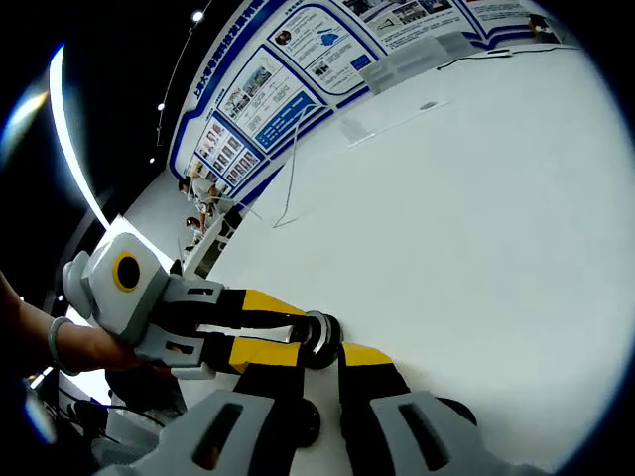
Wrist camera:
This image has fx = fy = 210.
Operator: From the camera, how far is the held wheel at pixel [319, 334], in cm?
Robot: 13.1 centimeters
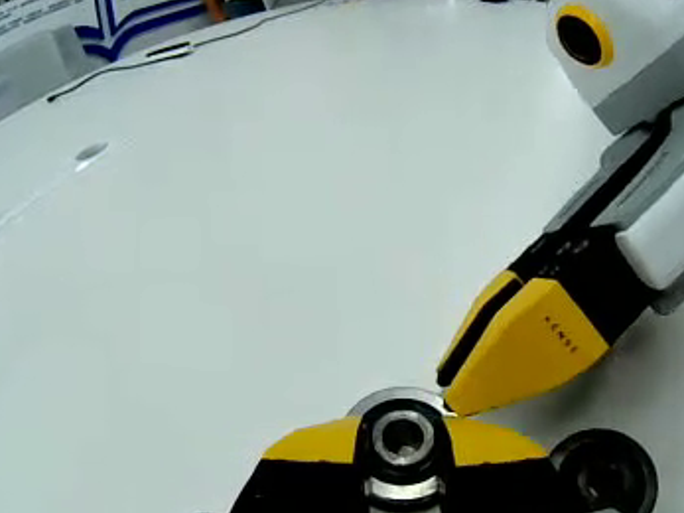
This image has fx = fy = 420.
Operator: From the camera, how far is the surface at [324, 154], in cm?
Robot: 31.3 centimeters
